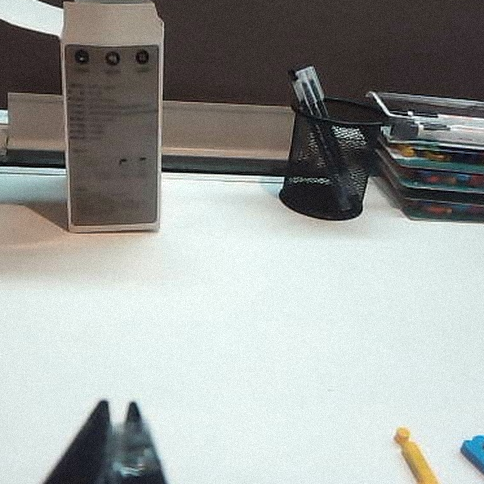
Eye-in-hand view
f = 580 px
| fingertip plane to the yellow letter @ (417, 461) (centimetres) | 13.4 |
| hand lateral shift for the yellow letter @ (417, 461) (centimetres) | 13.4 right |
